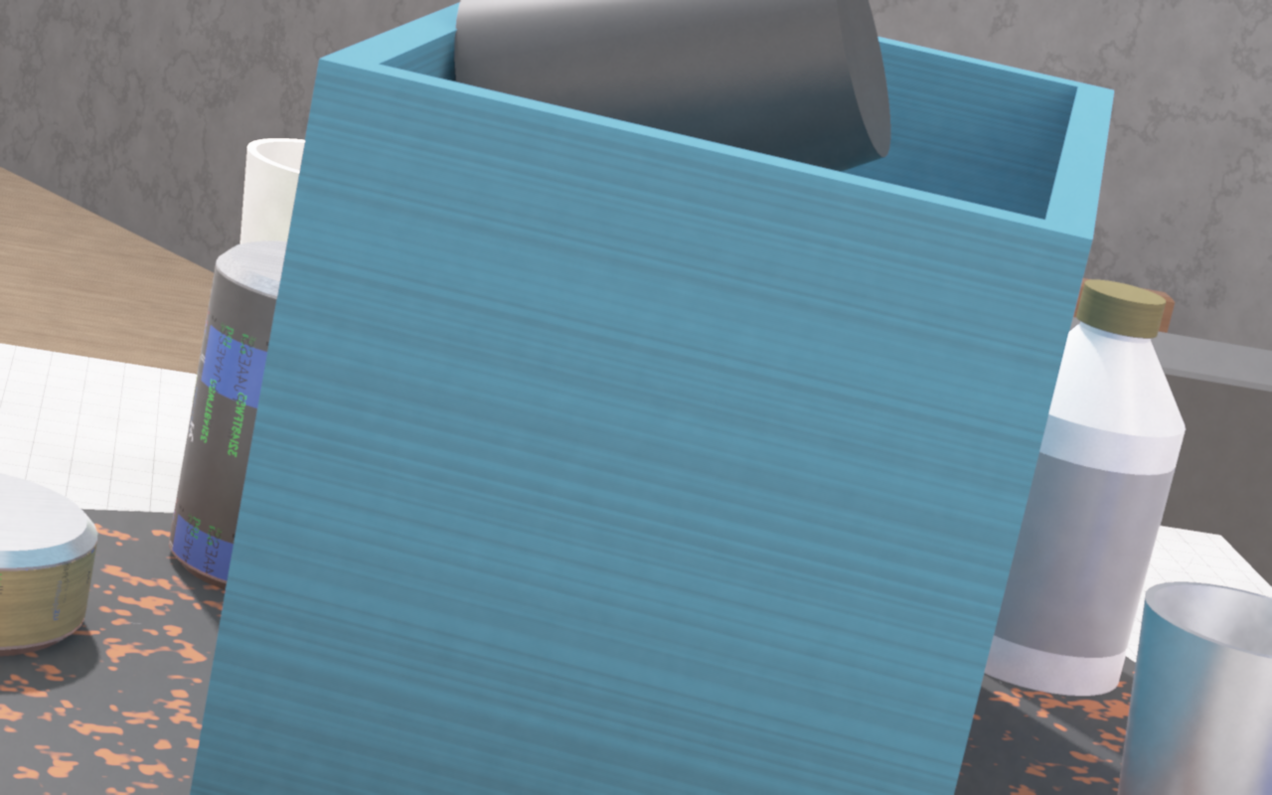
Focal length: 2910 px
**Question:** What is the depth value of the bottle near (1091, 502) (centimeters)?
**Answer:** 104.2

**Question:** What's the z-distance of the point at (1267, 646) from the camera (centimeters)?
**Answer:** 92.6

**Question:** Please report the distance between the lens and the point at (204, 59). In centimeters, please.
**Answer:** 476.7

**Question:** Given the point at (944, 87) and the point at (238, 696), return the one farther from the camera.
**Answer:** point at (944, 87)

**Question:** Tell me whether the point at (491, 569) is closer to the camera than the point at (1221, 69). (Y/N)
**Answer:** Y

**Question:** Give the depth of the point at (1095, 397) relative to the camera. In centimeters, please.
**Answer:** 104.0

